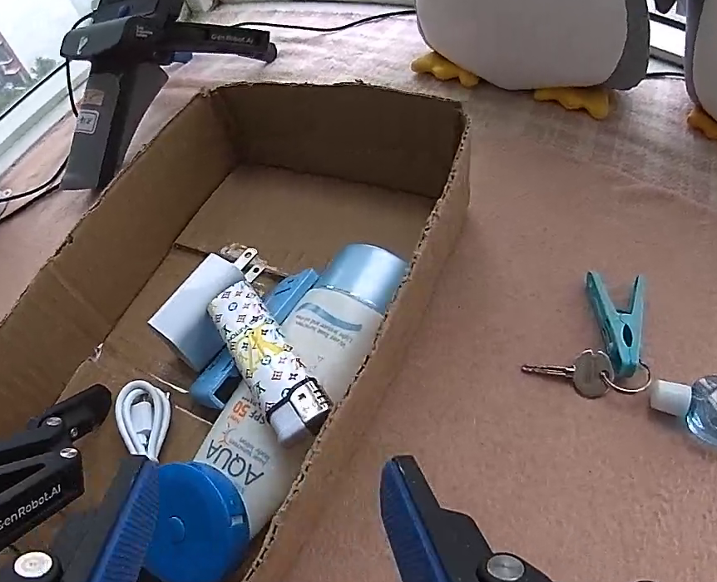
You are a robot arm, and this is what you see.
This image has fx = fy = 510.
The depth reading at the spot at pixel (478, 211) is 27.7cm.
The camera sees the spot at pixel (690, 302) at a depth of 22.3cm.
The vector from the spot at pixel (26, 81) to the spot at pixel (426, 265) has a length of 52.0cm.
